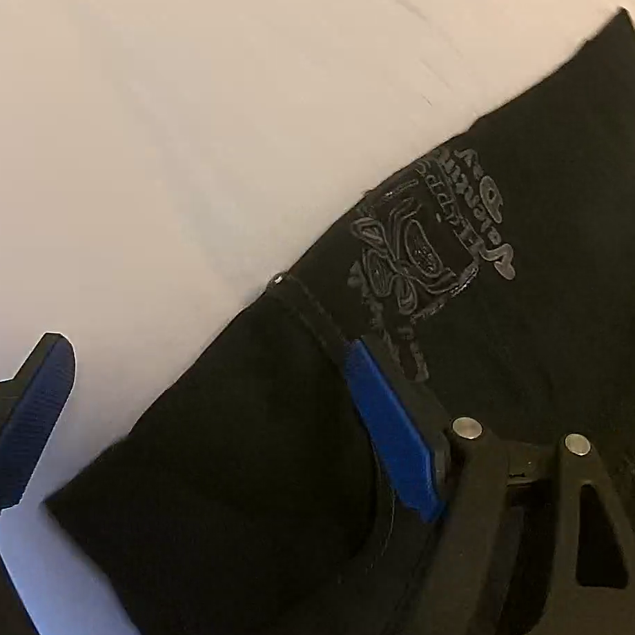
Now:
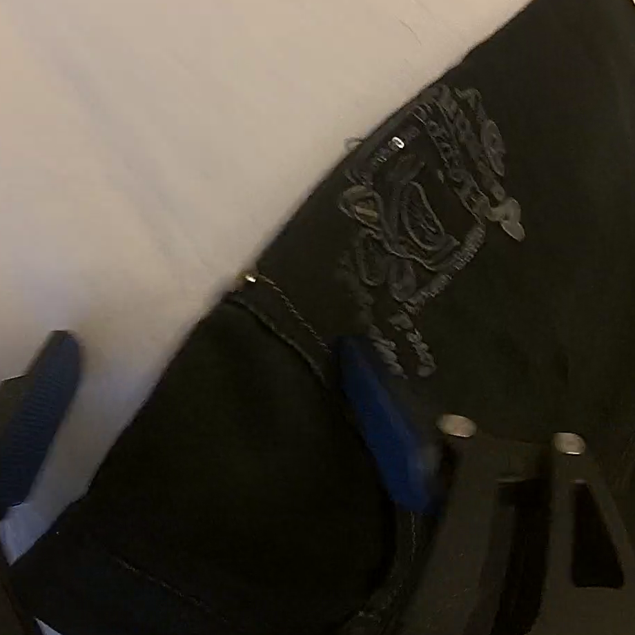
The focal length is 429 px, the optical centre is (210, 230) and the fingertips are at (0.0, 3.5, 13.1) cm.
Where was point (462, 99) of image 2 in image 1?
[459, 157]
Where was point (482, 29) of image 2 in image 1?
[493, 100]
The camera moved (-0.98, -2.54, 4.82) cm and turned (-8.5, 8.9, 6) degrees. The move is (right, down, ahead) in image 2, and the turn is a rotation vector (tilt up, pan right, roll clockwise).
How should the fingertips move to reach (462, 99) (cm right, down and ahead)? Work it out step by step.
In image 1: (459, 157)
Lens distortion: noticeable, but triangulation still works here
Corrected for the turn = (459, 157) rotated by (8.5, -8.9, -6) degrees = (373, 75)
Parallax in x = 373 - 462 = -89 px
Pixels from centre = 373 - 210 = 163 px
Depth = (focal length · move right - pixels from centre · move ahead) / parallax = (429 · (-0.98) - 163 · 4.82) / (-89) = (-420.42 - 785.66) / (-89) = -1206.08 / (-89) = 13.6 cm
Right of the camera ≈ 9.5 cm
Down from the camera ≈ -5.0 cm
From the fingertips = (right, down, depth) - fingertips = (9.5, -5.0, 13.6) - (0.0, 3.5, 13.1) = (9.5, -8.5, 0.5) cm
Would the fingertips close on that exact spot? no
